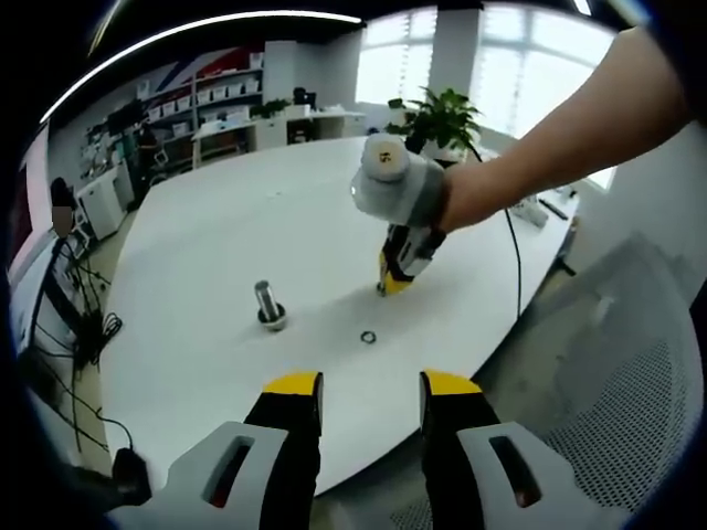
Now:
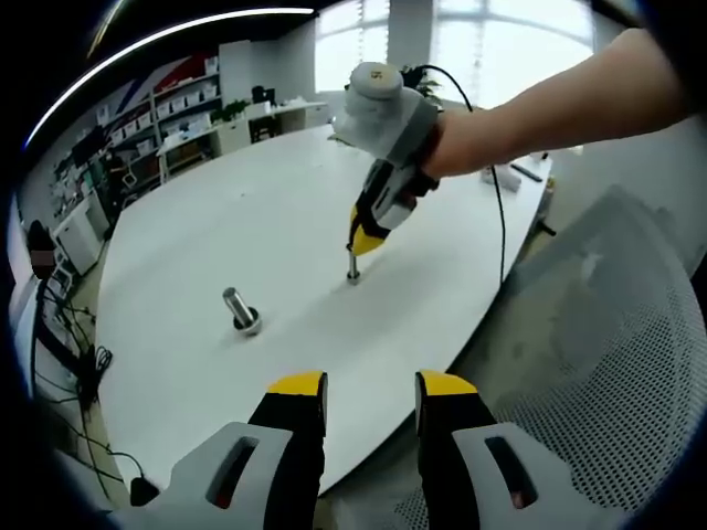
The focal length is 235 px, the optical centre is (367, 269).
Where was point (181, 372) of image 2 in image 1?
[196, 354]
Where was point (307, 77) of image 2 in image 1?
[349, 86]
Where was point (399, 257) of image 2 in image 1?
[427, 277]
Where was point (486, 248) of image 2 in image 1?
[509, 279]
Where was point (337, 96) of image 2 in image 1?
[376, 109]
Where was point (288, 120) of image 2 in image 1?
[326, 126]
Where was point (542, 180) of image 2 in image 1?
[568, 218]
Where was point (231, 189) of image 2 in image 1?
[267, 185]
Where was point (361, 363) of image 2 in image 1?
[380, 372]
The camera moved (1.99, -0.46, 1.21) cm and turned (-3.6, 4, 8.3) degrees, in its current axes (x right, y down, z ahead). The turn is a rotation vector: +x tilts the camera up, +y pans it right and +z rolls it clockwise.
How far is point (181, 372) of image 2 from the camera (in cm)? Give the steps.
In image 1: (196, 354)
Lens distortion: too large to triangulate
Depth ≈ 21.0 cm
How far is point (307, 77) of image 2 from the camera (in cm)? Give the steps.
In image 1: (349, 86)
Lens distortion: too large to triangulate
Depth ≈ 311.5 cm
